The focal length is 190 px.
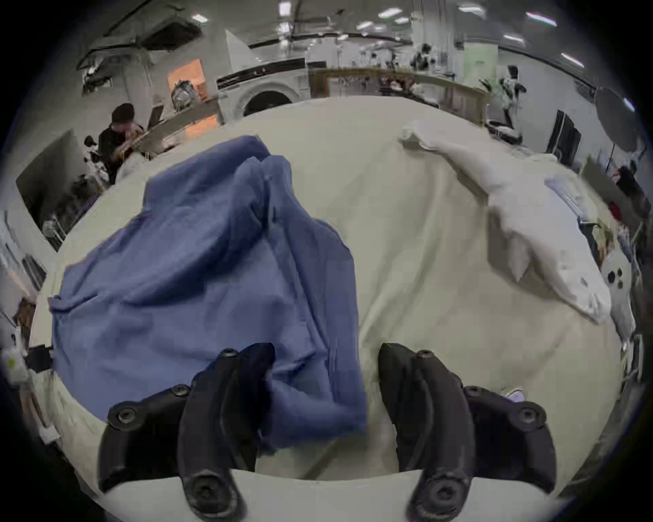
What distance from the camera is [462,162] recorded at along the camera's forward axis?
0.161 m

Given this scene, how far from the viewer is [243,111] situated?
95.6 cm

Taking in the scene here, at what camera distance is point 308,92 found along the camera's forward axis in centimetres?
93.9

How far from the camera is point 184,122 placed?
92.9 cm

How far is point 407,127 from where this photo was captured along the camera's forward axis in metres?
0.205

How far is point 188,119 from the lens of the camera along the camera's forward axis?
3.024ft

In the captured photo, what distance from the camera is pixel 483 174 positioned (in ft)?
0.452

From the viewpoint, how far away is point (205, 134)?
0.427 meters
